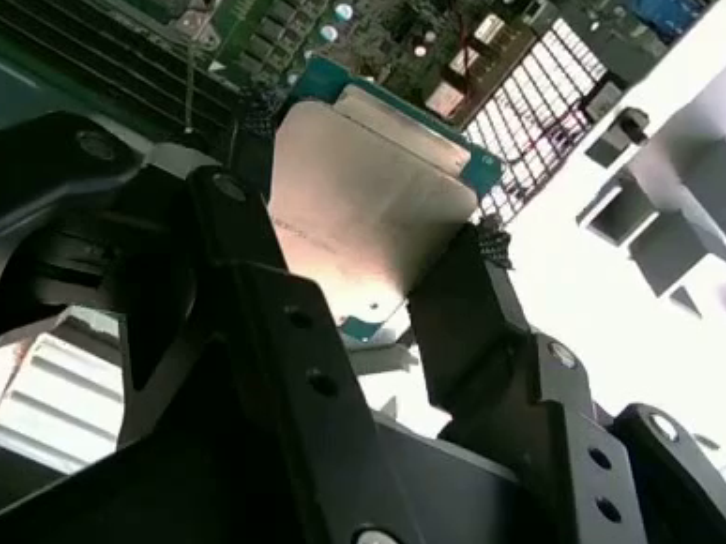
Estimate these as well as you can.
Operator: What's the 3D distance the surface at <516, 362> to the surface at <186, 295> (meters)? Reply in plain English.
Robot: The surface at <516, 362> and the surface at <186, 295> are 0.054 m apart.
Operator: From this vantage point, how far off is the surface at <468, 51> (meters)? Reply in plain English.
Robot: From where the picture was taken, the surface at <468, 51> is about 0.345 m away.
Operator: From where this photo was taken, how far away is the surface at <374, 376> (meters)? Reply in plain English.
Robot: The distance between the lens and the surface at <374, 376> is 0.280 m.
Operator: quick q: the surface at <186, 295> under 0.2 m from the cam?
Robot: Yes.
